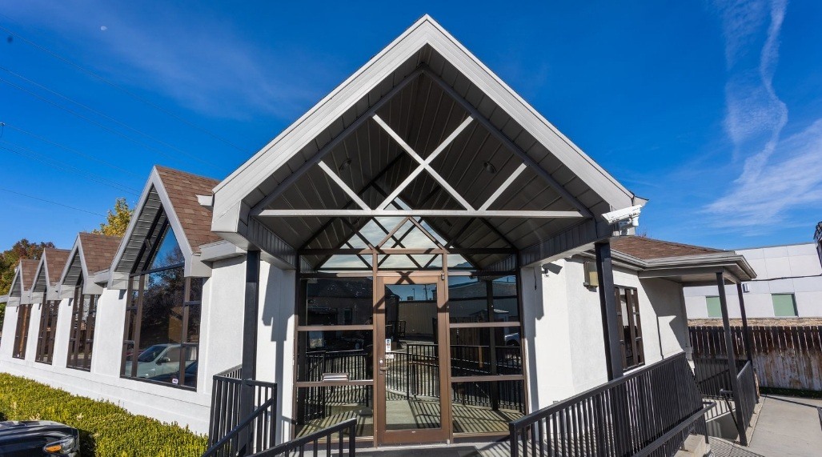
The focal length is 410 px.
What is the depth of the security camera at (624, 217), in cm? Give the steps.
Edge pixels: (602, 217), (642, 207)
True span ~ 38.1 cm
Span in the image = sqrt((642 - 602)**2 + (217 - 207)**2) = 41 px
Depth = focal length * true span / span in the image = 410 * 38.1 / 41 = 381.0 cm
